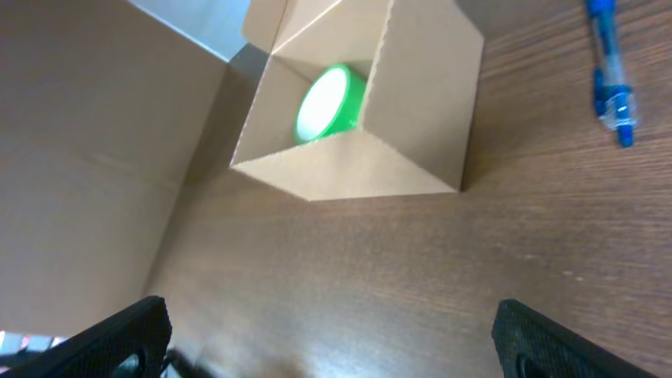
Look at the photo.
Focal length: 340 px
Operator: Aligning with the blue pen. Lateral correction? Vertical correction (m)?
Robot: For the TCP to aim directly at the blue pen, the required in-plane correction is 0.148 meters right and 0.040 meters up.
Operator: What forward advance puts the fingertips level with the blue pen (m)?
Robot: In the pointing direction, the distance still to close between the jaws and the blue pen is 0.111 meters.
